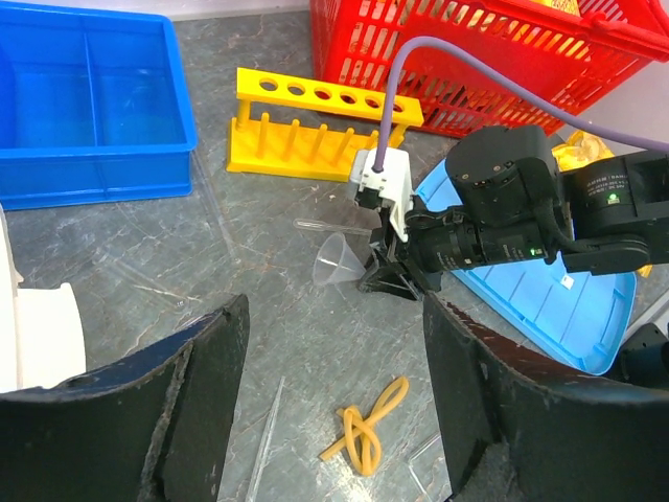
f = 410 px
Looking at this photo, what's the depth of pixel column 374, row 112?
Pixel column 374, row 112 sits about 0.491 meters away.
Looking at this photo, what's the depth of pixel column 6, row 348?
Pixel column 6, row 348 sits about 0.199 meters away.
Looking at this photo, what's the depth of pixel column 559, row 377?
Pixel column 559, row 377 sits about 0.075 meters away.
